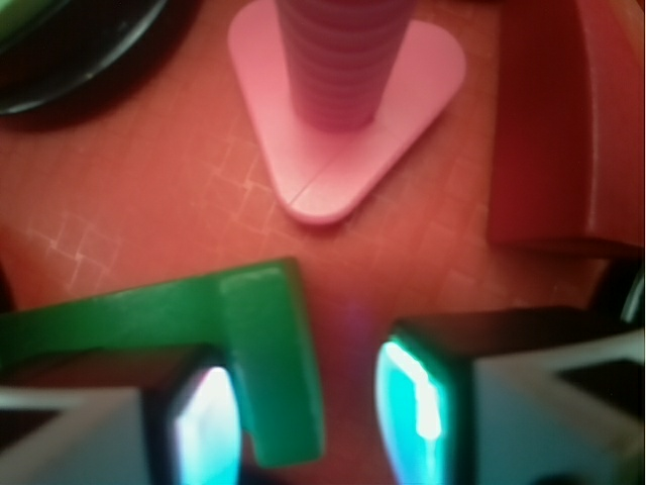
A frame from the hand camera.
[request] the depth at the surface at <98, 255> in centimeters? A rough figure will do.
[reply] roughly 8 centimeters
[request] quick q: the surface at <383, 251> under 3.8 centimeters from the cam? Return a boolean.
[reply] false
[request] How far away does the surface at <395, 137> sit from the point where this was shot in centimeters? A rough figure will do.
[reply] roughly 7 centimeters
[request] Along the viewing direction, how far away is the surface at <320, 228> in centimeters? A rough figure will do.
[reply] roughly 8 centimeters
[request] How far is the surface at <98, 255> from the surface at <383, 251> in centimeters? A rough figure will do.
[reply] roughly 7 centimeters
